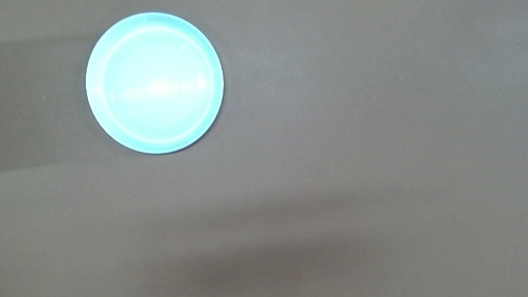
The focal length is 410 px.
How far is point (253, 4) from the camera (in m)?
0.557
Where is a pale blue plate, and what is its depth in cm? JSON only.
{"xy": [154, 69], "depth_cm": 56.3}
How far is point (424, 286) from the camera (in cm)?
61.6
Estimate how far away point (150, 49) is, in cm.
55.9
